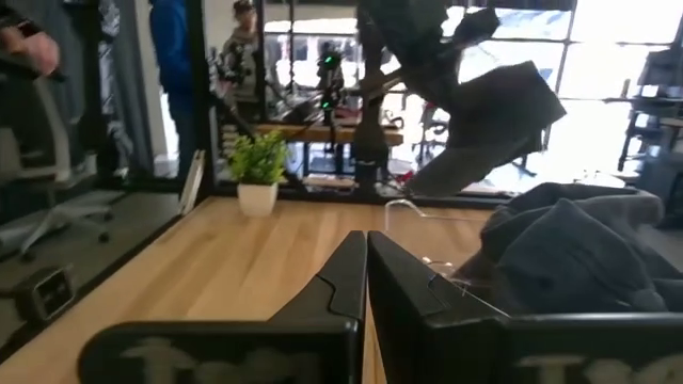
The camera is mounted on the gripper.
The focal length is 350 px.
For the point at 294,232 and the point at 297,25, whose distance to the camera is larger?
The point at 297,25.
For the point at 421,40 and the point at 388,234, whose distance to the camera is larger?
The point at 388,234.
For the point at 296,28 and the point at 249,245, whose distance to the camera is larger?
The point at 296,28.
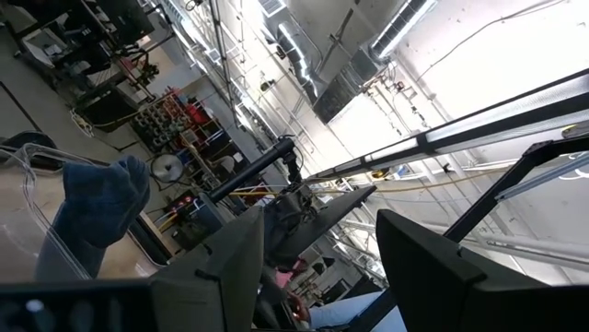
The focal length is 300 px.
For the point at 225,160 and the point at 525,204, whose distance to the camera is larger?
The point at 225,160.
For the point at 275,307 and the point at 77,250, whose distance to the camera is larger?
The point at 275,307.
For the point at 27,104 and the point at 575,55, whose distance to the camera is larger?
The point at 27,104.
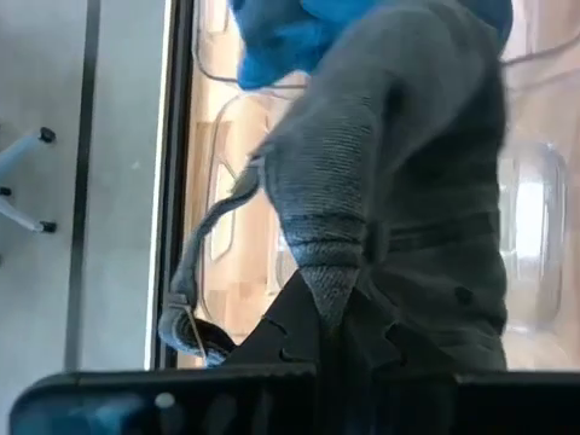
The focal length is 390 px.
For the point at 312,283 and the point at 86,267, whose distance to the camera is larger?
The point at 86,267.
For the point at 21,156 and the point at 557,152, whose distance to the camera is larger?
The point at 21,156.
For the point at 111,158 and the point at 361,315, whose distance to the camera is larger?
The point at 111,158.
